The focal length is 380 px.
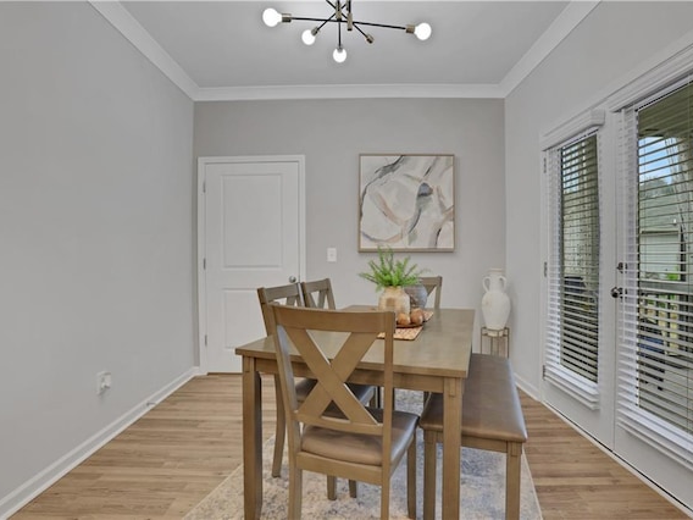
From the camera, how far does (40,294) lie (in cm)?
183

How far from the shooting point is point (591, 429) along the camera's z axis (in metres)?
2.29

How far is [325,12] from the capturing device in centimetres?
246

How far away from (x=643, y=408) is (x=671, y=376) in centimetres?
27

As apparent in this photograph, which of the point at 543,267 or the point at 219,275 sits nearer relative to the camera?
the point at 543,267

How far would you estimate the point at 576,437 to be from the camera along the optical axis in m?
2.31

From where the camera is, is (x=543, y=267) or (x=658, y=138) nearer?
(x=658, y=138)

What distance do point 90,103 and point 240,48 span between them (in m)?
1.17

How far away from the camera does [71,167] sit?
2.04 meters

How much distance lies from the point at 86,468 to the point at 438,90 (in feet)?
12.3

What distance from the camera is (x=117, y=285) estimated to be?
2435mm

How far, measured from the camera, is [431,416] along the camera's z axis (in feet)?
4.83

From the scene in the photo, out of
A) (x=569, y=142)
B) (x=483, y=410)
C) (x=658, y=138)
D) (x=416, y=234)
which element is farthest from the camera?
(x=416, y=234)

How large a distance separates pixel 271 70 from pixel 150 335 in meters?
2.33

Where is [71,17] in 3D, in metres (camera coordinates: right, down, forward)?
(-1.48, -1.30, 2.04)

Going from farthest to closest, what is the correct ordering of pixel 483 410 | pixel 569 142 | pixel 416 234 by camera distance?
pixel 416 234
pixel 569 142
pixel 483 410

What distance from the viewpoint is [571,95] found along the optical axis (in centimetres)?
247

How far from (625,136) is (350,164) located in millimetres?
2116

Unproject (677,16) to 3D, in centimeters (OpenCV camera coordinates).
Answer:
(144, -106, 166)

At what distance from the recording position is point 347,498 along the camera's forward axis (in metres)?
1.73

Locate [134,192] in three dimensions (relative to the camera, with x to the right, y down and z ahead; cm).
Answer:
(-147, -47, 264)

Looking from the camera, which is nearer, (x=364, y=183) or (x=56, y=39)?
(x=56, y=39)

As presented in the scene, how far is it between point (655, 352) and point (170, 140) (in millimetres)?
3538
